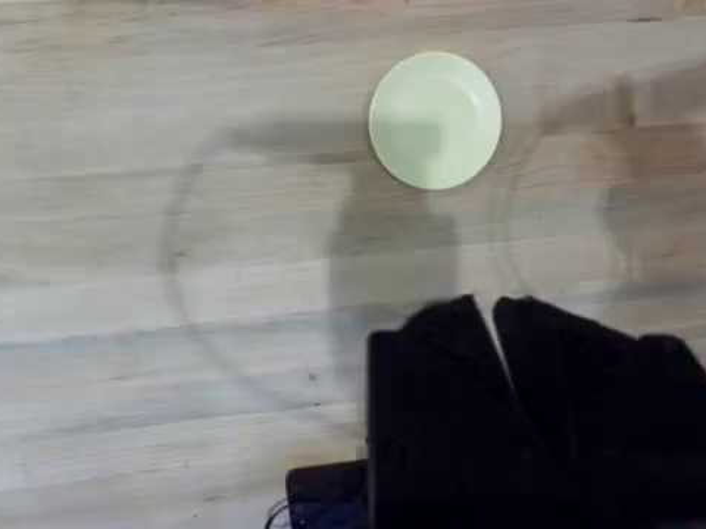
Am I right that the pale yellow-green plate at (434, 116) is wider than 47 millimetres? yes
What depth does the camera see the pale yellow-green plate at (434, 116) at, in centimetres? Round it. 46 centimetres
